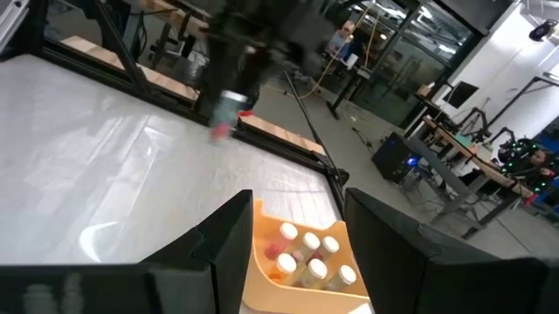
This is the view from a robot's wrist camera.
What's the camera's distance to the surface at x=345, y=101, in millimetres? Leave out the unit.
5080
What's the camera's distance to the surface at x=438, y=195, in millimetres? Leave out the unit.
3284
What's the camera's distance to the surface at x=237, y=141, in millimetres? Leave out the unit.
689
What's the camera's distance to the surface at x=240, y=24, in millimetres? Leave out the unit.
271
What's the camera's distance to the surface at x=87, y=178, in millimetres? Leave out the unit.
395
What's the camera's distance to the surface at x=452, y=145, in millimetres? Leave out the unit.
3378
